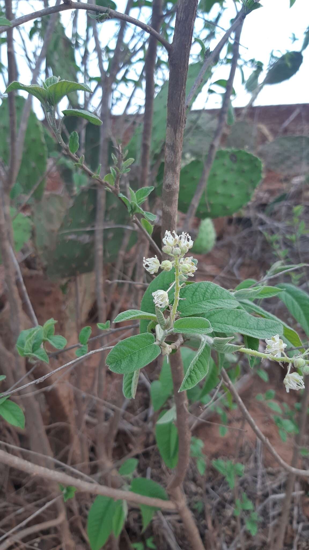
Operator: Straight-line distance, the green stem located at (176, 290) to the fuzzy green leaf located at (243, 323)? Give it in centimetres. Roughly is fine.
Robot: 8cm.
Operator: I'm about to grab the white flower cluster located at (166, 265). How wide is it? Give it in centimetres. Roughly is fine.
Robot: 4cm.
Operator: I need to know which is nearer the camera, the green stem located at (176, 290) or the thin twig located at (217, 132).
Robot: The green stem.
